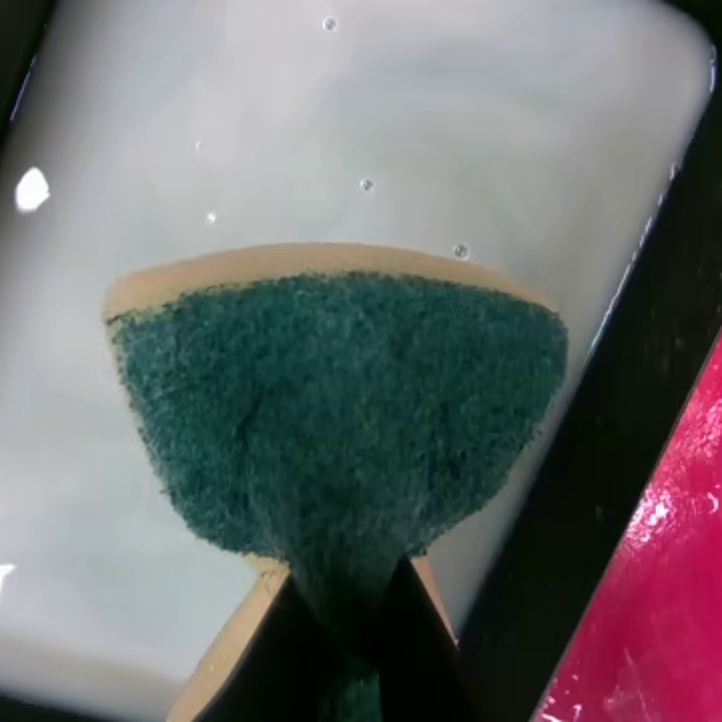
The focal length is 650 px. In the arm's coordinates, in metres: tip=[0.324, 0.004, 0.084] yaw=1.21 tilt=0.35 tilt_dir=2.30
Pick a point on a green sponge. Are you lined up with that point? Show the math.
Green sponge: pixel (337, 404)
Spot straight below the gripper: (296, 432)
Offset right in the image ≈ -0.002 m
Offset up in the image ≈ 0.029 m
Image right, in the arm's axes = (cos(yaw), sin(yaw)) = (cos(1.21), sin(1.21)) = (0.353, 0.936)
Image up, in the arm's axes = (-sin(yaw), cos(yaw)) = (-0.936, 0.353)
Move = offset right * image right + offset up * image up = -0.002 * (0.353, 0.936) + 0.029 * (-0.936, 0.353) = (-0.028, 0.008) m
Target = tip + move = (0.324, 0.004) + (-0.028, 0.008) = (0.296, 0.012) m
Distance to move = sqrt((-0.028)^2 + 0.008^2) = 0.029 m
Lined up (within 0.02 m)? 0.029 >= 0.02, so no
